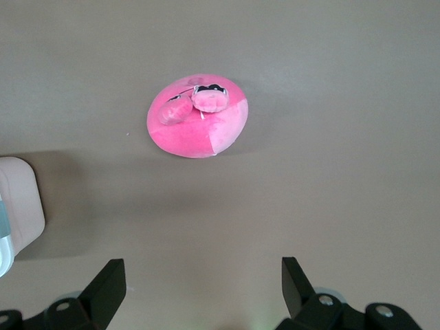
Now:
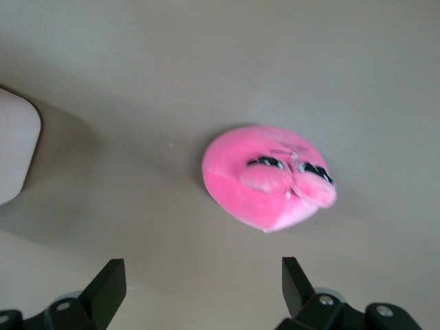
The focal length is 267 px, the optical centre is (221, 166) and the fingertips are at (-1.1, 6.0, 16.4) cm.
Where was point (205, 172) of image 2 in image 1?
[151, 136]
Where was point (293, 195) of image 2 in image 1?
[205, 114]
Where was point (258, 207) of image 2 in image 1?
[190, 137]
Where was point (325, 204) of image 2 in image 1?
[226, 107]
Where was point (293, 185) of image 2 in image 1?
[195, 106]
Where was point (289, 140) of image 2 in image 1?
[191, 80]
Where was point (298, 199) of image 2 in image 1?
[212, 115]
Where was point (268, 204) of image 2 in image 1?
[195, 131]
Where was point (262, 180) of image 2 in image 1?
[166, 112]
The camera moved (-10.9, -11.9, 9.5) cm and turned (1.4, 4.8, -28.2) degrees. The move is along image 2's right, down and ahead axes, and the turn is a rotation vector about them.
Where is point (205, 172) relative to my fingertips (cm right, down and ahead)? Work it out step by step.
Same point in image 1: (151, 136)
Lens distortion: small
Without the rotation = (151, 136) rotated by (-1.4, -4.8, 28.2) degrees = (149, 106)
Shift in y = 106 - 172 = -66 px
Pixels from centre = 106 - 166 = -60 px
Depth = (focal length * move down - pixels from centre * move ahead) / shift = (267 * (-11.9) - (-60) * 9.5) / (-66) = (-3177.3 - (-570)) / (-66) = -2607.3 / (-66) = 39.5 cm
Right of the camera = (x - centre x) * depth / focal length = (205 - 221) * 39.5 / 267 = -2.4 cm
Down from the camera = (y - centre y) * depth / focal length = (172 - 166) * 39.5 / 267 = 0.9 cm
Offset = (right, down, depth) - fingertips = (-2.4, 0.9, 39.5) - (-1.1, 6.0, 16.4) = (-1.3, -5.1, 23.1) cm
Between the fingers? no
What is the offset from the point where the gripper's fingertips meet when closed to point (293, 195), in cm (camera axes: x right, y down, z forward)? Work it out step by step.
Same point in image 1: (205, 114)
Lens distortion: small
Without the rotation = (205, 114) rotated by (-1.4, -4.8, 28.2) degrees = (208, 113)
Shift in x = 208 - 293 = -85 px
Pixels from centre = 208 - 221 = -13 px
Depth = (focal length * move right - pixels from centre * move ahead) / shift = (267 * (-10.9) - (-13) * 9.5) / (-85) = (-2910.3 - (-123.5)) / (-85) = -2786.8 / (-85) = 32.8 cm
Right of the camera = (x - centre x) * depth / focal length = (293 - 221) * 32.8 / 267 = 8.8 cm
Down from the camera = (y - centre y) * depth / focal length = (195 - 166) * 32.8 / 267 = 3.6 cm
Offset = (right, down, depth) - fingertips = (8.8, 3.6, 32.8) - (-1.1, 6.0, 16.4) = (9.9, -2.4, 16.4) cm
Between the fingers? no
